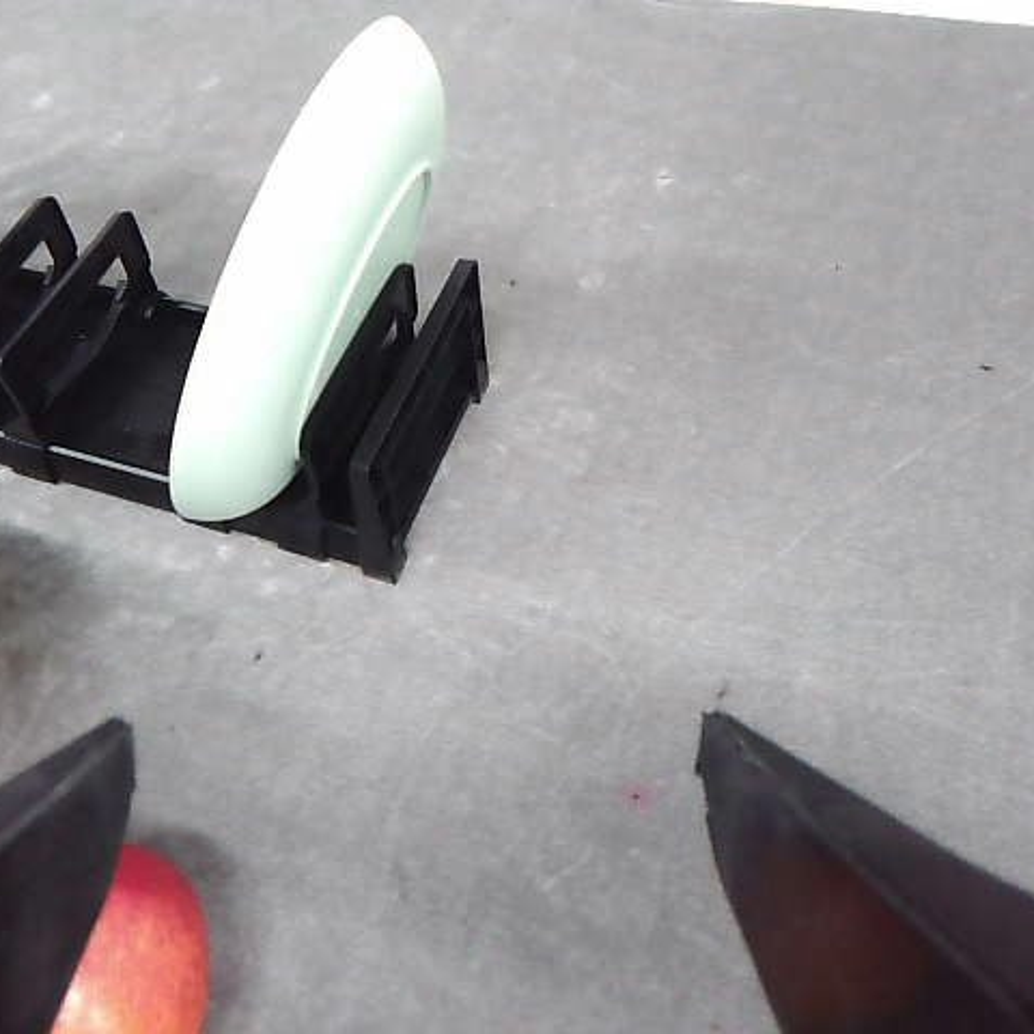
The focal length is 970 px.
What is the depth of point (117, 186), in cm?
60.2
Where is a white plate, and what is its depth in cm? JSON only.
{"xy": [334, 216], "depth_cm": 29.5}
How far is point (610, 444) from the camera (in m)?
0.445
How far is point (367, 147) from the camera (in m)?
0.300
